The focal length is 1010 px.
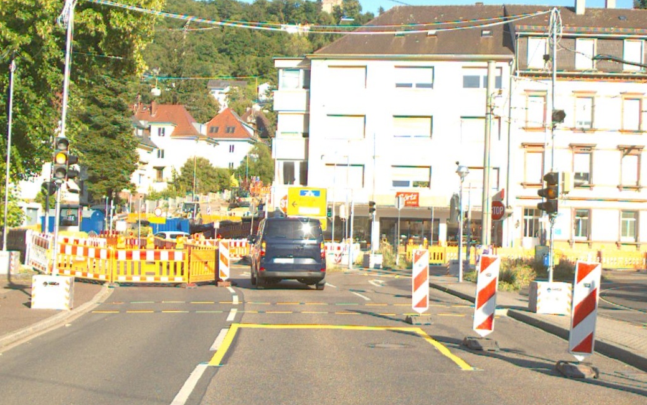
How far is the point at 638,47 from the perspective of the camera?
204ft

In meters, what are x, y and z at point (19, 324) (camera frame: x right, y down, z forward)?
(-4.80, 1.84, 15.98)

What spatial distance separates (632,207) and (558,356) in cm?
5081

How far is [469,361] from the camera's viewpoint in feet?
40.9

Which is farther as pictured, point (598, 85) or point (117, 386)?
point (598, 85)

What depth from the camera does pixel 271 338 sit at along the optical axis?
1507cm

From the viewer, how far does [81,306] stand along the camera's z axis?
2110 cm

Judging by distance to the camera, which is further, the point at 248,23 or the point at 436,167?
the point at 436,167

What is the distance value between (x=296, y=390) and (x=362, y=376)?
1194 millimetres

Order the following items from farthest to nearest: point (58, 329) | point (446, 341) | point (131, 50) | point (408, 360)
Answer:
point (131, 50) → point (58, 329) → point (446, 341) → point (408, 360)

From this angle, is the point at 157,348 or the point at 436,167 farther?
the point at 436,167

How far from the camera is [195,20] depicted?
63.1 ft

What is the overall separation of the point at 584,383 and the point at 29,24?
22.4 m

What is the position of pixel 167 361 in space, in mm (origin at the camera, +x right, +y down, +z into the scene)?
(-1865, 1823, 12066)

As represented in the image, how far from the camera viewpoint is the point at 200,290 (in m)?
27.7

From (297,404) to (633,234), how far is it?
56012mm

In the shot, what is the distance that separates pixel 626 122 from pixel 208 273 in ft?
129

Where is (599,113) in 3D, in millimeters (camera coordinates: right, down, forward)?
(17102, -5277, 61888)

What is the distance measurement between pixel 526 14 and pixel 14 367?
13.2 metres

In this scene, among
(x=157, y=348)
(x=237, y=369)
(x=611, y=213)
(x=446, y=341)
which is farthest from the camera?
(x=611, y=213)

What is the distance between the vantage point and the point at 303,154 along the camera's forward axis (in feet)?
213

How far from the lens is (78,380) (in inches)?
418

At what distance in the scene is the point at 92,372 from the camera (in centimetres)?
1120
